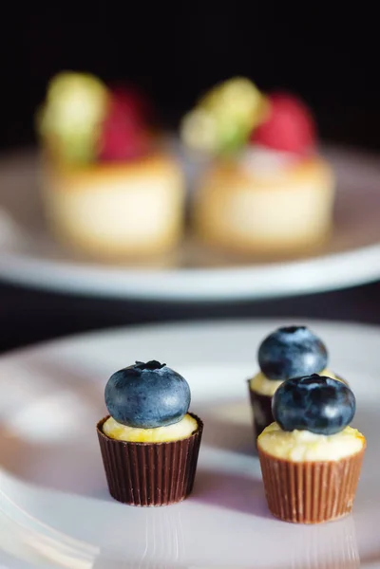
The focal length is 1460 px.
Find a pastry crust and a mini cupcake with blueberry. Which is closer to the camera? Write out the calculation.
Pastry crust: at (117, 207), depth ≈ 52.6 cm
Mini cupcake with blueberry: at (148, 436), depth ≈ 30.4 cm
Comparison: 30.4 < 52.6
Closer to the camera: mini cupcake with blueberry
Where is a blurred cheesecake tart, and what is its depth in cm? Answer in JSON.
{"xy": [107, 171], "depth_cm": 53.0}
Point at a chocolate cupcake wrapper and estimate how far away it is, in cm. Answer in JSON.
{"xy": [150, 468], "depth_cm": 30.6}
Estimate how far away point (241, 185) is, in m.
0.53
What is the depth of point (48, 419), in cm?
34.2
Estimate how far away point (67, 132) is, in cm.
53.8
